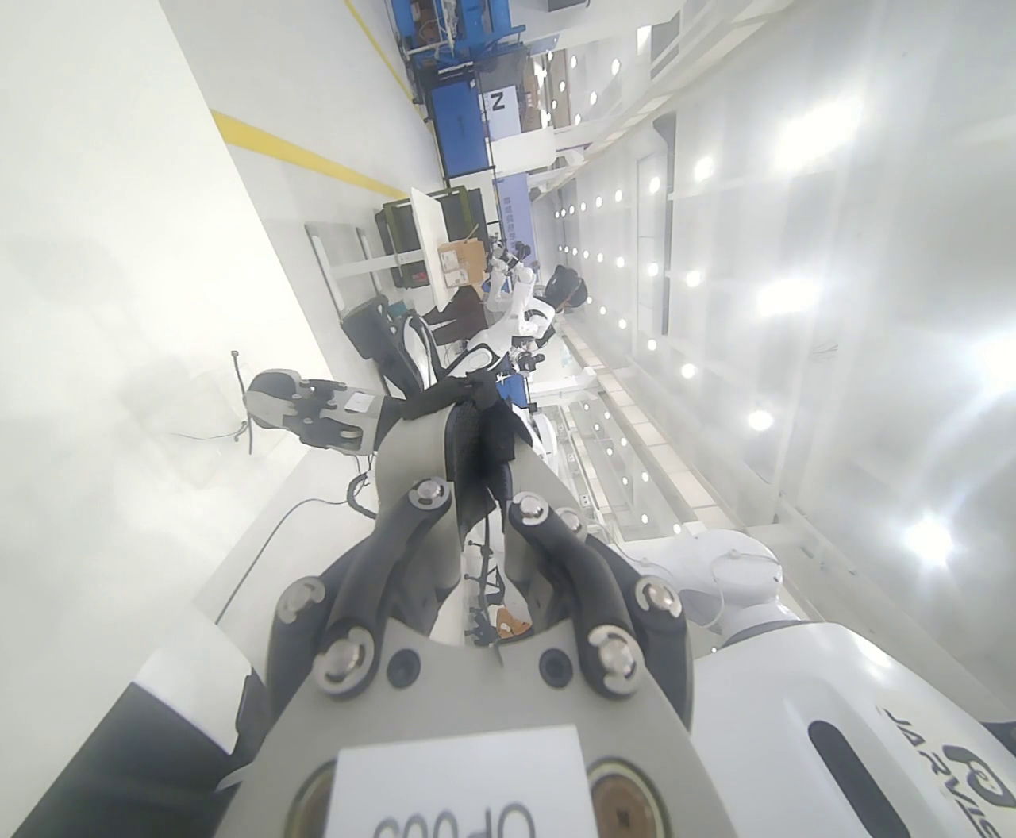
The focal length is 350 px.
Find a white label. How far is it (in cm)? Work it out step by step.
Pixel: (513, 784)
Edge pixels: (335, 781), (586, 781)
Apparent size = 586 − 335 = 251 px
Real size ≈ 3.3 cm
Distance from the camera = focal length × real size / apparent size = 350 × 3.3 / 251 = 4.6 cm
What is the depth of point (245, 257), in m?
0.45
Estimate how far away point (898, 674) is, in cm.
33.9
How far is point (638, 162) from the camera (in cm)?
579.5
